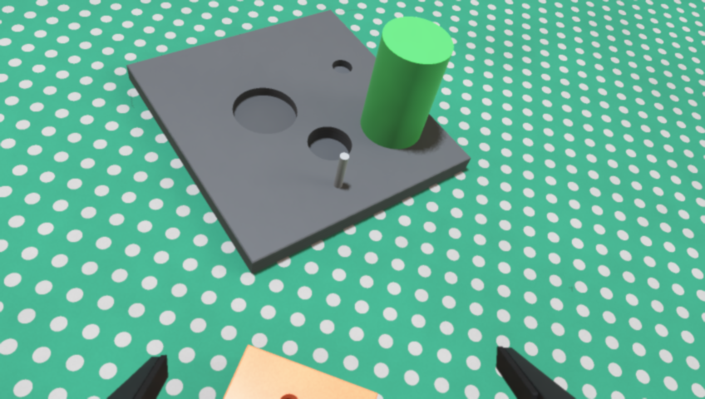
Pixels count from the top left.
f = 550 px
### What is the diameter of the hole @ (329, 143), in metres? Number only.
0.022

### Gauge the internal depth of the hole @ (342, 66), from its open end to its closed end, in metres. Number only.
0.005

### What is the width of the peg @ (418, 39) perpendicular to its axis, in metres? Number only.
0.032

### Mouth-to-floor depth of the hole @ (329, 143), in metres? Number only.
0.008

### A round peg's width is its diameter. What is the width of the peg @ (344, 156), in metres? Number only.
0.004

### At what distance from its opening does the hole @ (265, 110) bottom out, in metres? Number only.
0.005

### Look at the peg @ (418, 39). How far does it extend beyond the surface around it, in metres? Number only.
0.054

